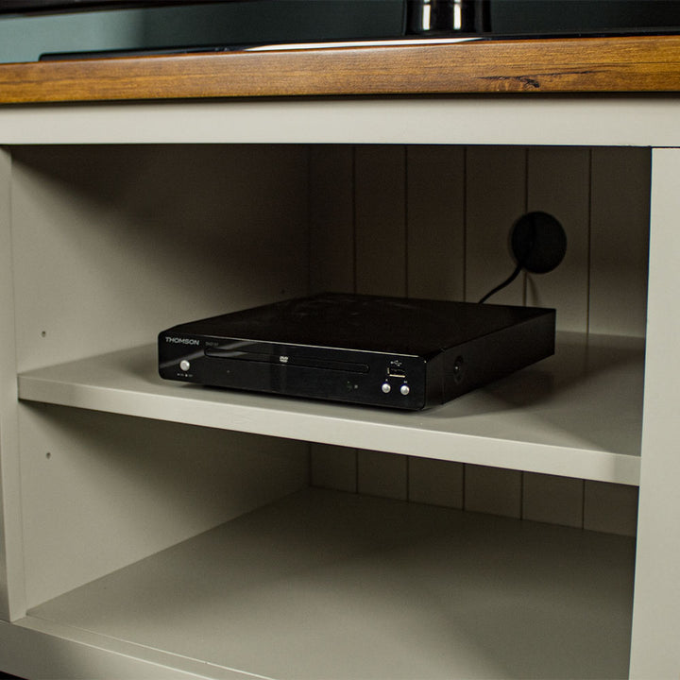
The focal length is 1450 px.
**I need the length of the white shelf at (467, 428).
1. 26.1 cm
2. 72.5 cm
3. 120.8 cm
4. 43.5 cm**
4

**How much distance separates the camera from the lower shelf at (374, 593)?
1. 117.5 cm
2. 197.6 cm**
1

